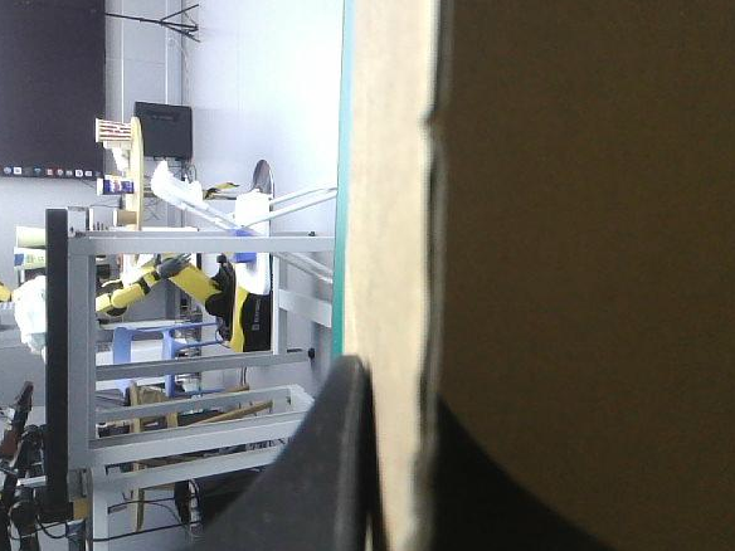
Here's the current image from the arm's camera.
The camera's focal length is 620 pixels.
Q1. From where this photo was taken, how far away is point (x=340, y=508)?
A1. 0.07 metres

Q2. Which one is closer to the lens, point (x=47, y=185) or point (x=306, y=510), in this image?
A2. Point (x=306, y=510)

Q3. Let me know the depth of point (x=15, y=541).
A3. 2.32 metres

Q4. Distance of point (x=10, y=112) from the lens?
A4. 4.19 metres

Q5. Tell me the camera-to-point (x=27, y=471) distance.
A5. 2.32 metres

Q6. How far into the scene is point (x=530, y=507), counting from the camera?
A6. 0.07 metres

